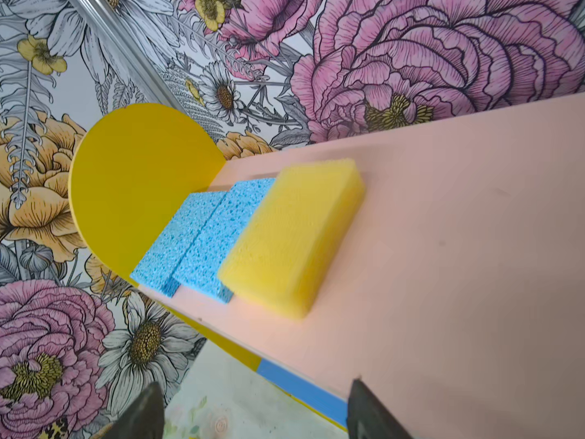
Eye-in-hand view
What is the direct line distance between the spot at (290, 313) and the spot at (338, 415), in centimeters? About 27.9 centimeters.
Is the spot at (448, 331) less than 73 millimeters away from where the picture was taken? No.
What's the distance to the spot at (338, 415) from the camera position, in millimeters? About 362 millimeters.
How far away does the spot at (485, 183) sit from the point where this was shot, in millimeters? About 178 millimeters.
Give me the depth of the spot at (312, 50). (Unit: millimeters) About 421 millimeters.
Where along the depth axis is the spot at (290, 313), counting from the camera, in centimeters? About 16.8 centimeters.
